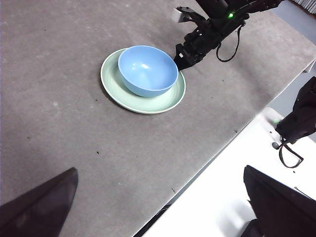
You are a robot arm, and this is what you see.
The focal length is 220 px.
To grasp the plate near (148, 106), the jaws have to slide left.
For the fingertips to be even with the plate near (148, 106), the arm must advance 37.6 cm.
